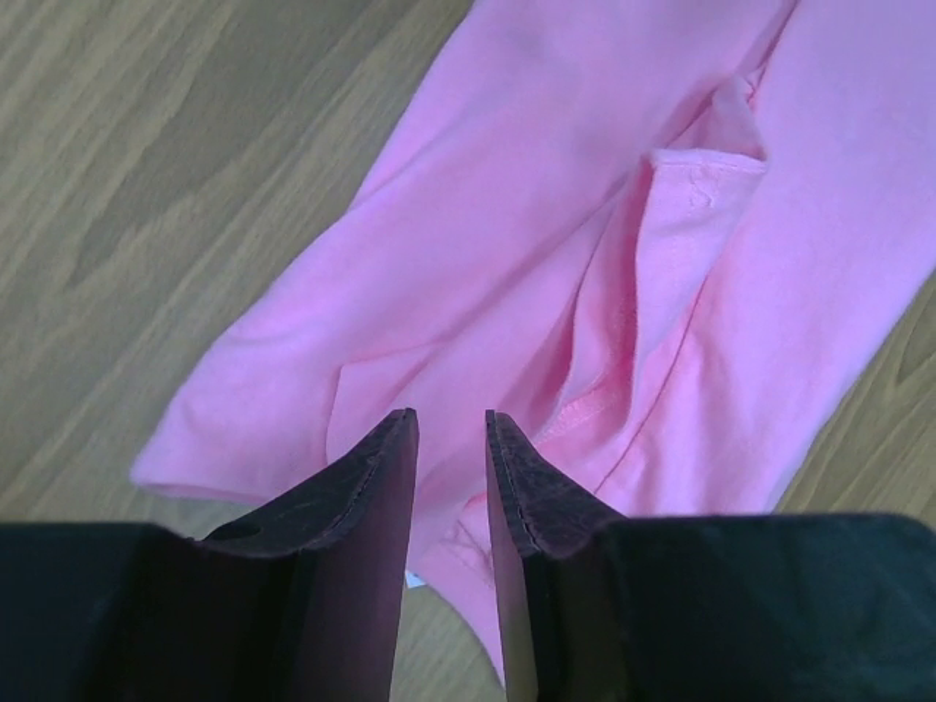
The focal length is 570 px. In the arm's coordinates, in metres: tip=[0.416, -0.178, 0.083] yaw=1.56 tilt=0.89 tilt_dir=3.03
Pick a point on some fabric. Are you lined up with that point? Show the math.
Fabric: at (638, 225)
Spot straight below the gripper: (439, 406)
Gap right in the picture: about 0.062 m
Gap up in the picture: about 0.058 m
Picture right, in the arm's axes = (cos(yaw), sin(yaw)) = (cos(1.56), sin(1.56)) = (0.011, 1.000)
Picture up, in the arm's axes = (-sin(yaw), cos(yaw)) = (-1.000, 0.011)
Move = gap right * picture right + gap up * picture up = 0.062 * (0.011, 1.000) + 0.058 * (-1.000, 0.011) = (-0.057, 0.063) m
Target = tip + move = (0.416, -0.178) + (-0.057, 0.063) = (0.359, -0.115) m
Length of the move = sqrt((-0.057)^2 + 0.063^2) = 0.085 m
Lined up (within 0.02 m)? 0.085 >= 0.02, so no
